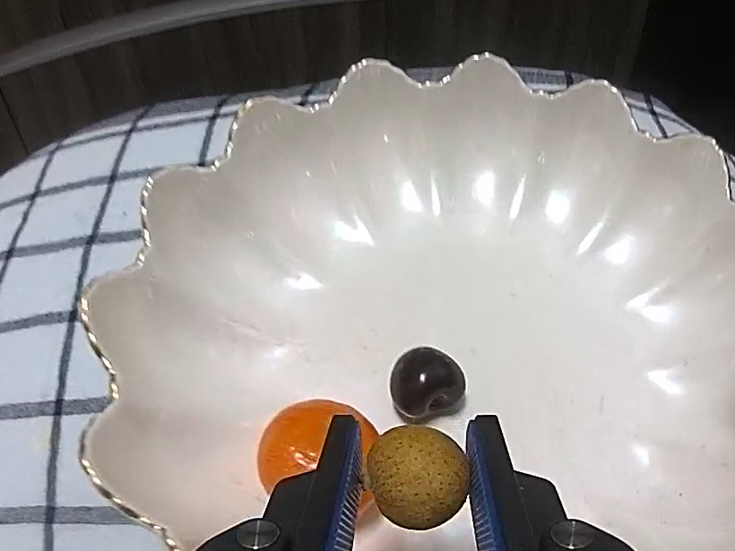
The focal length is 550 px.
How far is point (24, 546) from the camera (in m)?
0.170
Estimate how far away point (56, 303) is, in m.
0.247
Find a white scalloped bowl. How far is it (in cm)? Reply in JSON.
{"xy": [509, 238], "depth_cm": 27.4}
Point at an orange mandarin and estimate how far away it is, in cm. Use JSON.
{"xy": [298, 447], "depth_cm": 16.7}
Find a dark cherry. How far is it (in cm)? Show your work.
Position in the image: (427, 386)
Opposite edges: (391, 392), (464, 374)
Size in the image = √((464 - 391)² + (392 - 374)²) = 75 px
Actual size ≈ 2.8 cm
Distance = focal length · actual size / size in the image = 550 · 2.8 / 75 = 20.5 cm
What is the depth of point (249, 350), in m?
0.226
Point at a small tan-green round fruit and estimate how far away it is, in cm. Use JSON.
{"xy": [417, 478], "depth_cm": 10.3}
